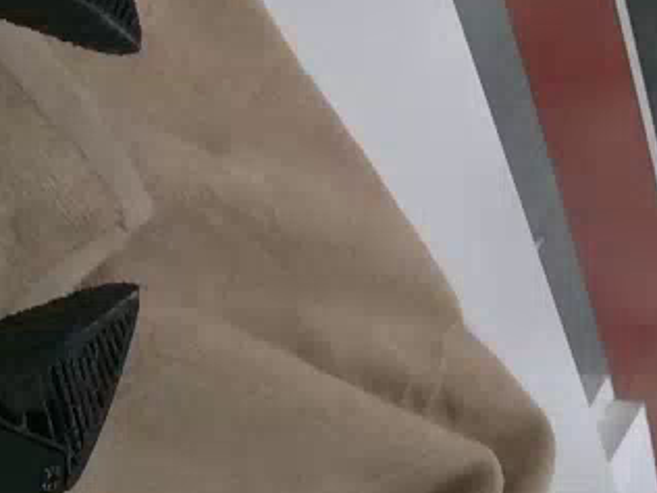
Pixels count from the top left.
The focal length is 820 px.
Measured from the camera, the surface at (x=564, y=127) is 2.481 m away.
The surface at (x=574, y=269) and the surface at (x=508, y=238) differ in depth, and the closer of them is the surface at (x=508, y=238).
When the surface at (x=329, y=369) and the surface at (x=433, y=44) are compared by camera distance, the farther is the surface at (x=433, y=44).
The Euclidean distance from the surface at (x=433, y=44) to the surface at (x=256, y=246) measures 0.200 m.
The distance of the surface at (x=564, y=127) from the surface at (x=574, y=269) is about 0.448 m.
Relative to the camera, the surface at (x=256, y=246) sits at a depth of 0.346 m.
Measured from the camera, the surface at (x=377, y=435) is 0.386 m away.
